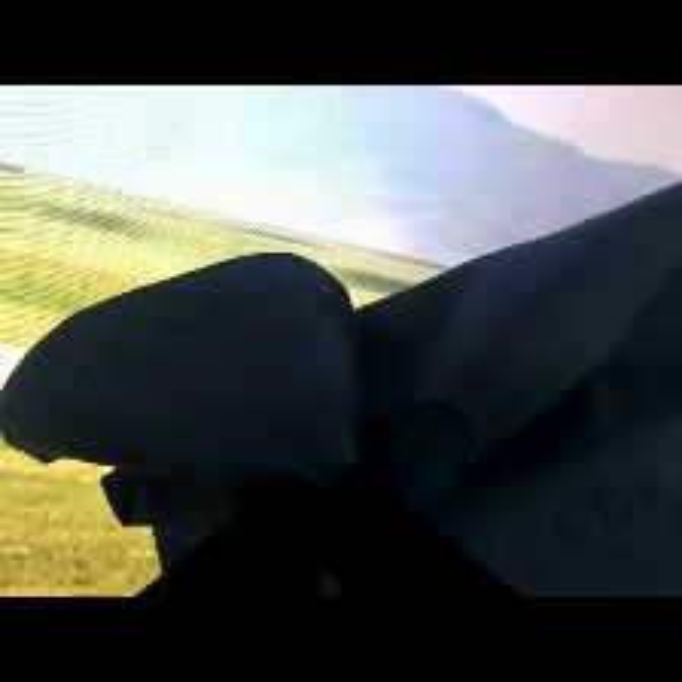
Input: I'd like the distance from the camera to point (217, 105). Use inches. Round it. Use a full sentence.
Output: From where the picture was taken, point (217, 105) is about 10in away.
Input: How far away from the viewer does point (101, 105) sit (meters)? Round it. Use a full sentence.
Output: The camera sees point (101, 105) at a depth of 0.23m.
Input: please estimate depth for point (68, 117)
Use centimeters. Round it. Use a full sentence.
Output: Point (68, 117) is at a depth of 23cm.
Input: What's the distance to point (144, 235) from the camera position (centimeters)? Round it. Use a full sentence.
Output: The z-distance from the camera to point (144, 235) is 25cm.
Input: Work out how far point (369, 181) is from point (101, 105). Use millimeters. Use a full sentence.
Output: The 3D distance between point (369, 181) and point (101, 105) comes to 94mm.
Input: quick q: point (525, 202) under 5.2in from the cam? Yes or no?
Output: no
